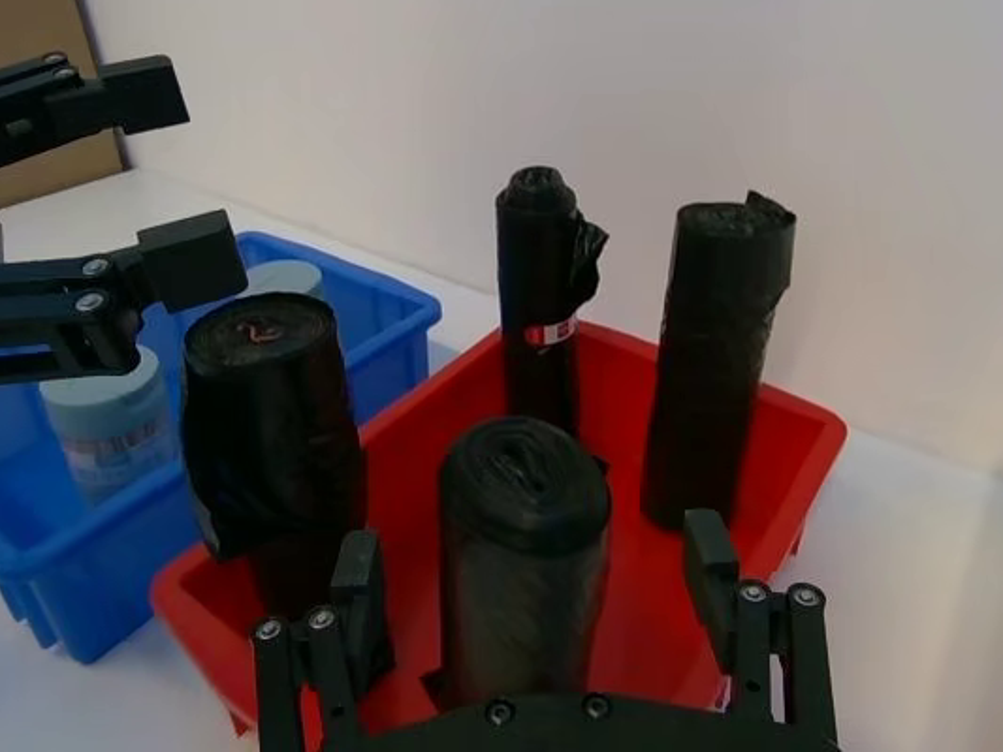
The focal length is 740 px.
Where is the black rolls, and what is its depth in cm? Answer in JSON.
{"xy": [520, 555], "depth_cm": 15.9}
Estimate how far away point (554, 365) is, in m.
0.372
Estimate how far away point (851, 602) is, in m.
0.341
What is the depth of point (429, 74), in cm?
51.7
